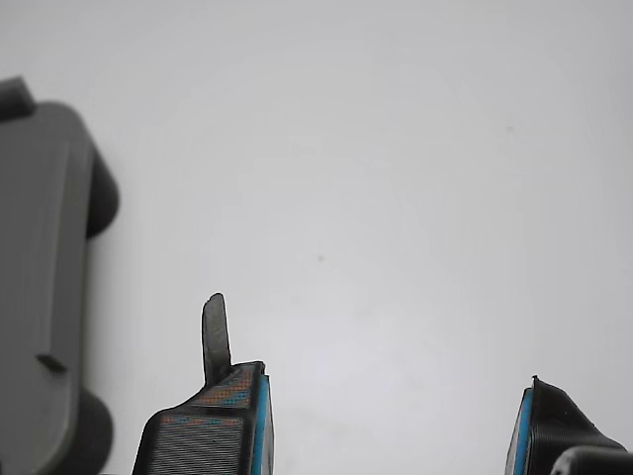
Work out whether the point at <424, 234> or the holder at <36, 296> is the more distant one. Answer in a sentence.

Out of the point at <424, 234> and the holder at <36, 296>, the one further from the camera is the point at <424, 234>.

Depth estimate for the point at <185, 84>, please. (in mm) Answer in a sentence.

Looking through the camera, the point at <185, 84> is about 359 millimeters away.

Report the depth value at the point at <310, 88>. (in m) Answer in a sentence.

The range from the camera to the point at <310, 88> is 0.35 meters.

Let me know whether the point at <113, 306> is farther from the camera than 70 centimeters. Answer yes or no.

no

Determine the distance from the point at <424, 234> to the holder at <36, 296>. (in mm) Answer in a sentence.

distance from the point at <424, 234> to the holder at <36, 296> is roughly 175 millimeters

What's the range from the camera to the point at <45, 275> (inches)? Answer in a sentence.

Looking through the camera, the point at <45, 275> is about 9 inches away.

